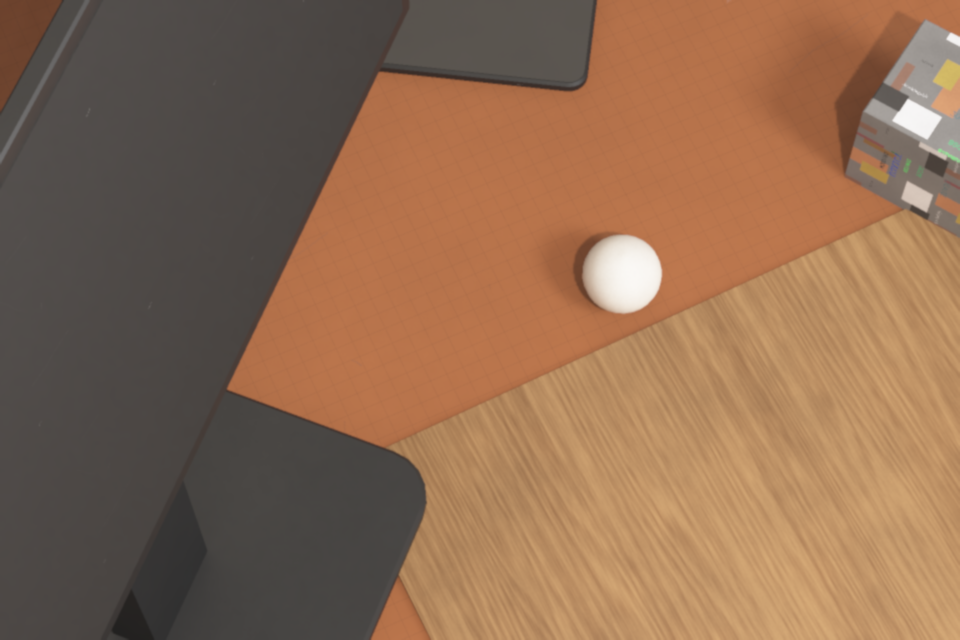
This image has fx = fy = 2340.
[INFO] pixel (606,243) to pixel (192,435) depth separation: 7in.
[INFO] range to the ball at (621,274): 46in.
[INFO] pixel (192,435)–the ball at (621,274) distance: 11in.
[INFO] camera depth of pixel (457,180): 49in.
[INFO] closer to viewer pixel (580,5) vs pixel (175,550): Pixel (175,550).
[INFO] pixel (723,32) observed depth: 50in.
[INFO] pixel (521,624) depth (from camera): 45in.
